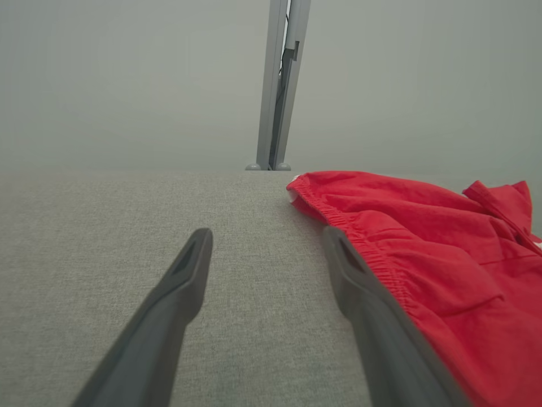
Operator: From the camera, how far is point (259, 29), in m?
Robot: That's 0.525 m.
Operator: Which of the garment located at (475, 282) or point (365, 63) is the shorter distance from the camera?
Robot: The garment located at (475, 282) is in front.
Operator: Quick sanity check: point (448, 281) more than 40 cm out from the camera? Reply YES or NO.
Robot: NO
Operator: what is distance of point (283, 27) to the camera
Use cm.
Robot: Roughly 53.4 cm from the viewpoint.
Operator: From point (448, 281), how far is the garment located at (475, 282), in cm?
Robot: Straight line: 1.5 cm.
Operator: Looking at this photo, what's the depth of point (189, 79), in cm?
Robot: 55.3 cm, roughly.
